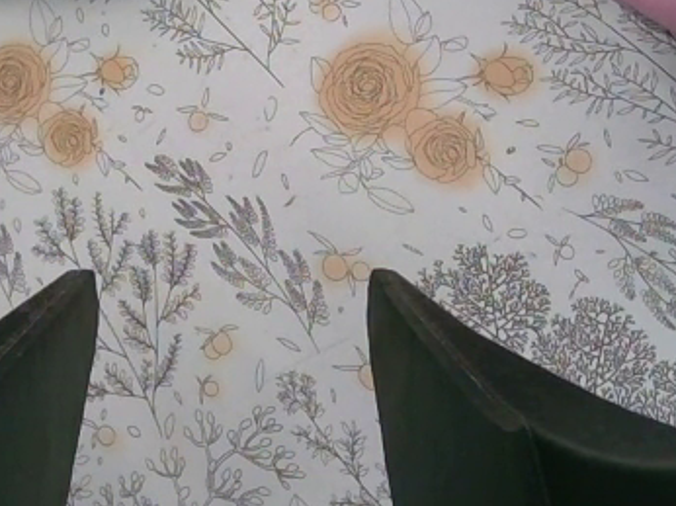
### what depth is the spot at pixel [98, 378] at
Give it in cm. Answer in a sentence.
The spot at pixel [98, 378] has a depth from the camera of 34.5cm.

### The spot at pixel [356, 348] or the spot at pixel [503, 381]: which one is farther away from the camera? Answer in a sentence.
Of the spot at pixel [356, 348] and the spot at pixel [503, 381], the more distant from the viewpoint is the spot at pixel [356, 348].

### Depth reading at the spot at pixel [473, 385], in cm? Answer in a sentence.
Measured from the camera, the spot at pixel [473, 385] is 9.2cm away.

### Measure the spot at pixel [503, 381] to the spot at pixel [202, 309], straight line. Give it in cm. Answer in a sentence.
Taking depth into account, the spot at pixel [503, 381] and the spot at pixel [202, 309] are 25.7cm apart.

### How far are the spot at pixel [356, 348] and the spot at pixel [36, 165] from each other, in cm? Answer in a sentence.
From the spot at pixel [356, 348] to the spot at pixel [36, 165] it is 17.1cm.

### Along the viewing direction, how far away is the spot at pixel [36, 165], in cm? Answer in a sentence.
The image puts the spot at pixel [36, 165] at a depth of 34.8cm.

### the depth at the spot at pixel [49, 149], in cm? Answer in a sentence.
Seen from the camera, the spot at pixel [49, 149] lies at a depth of 34.7cm.

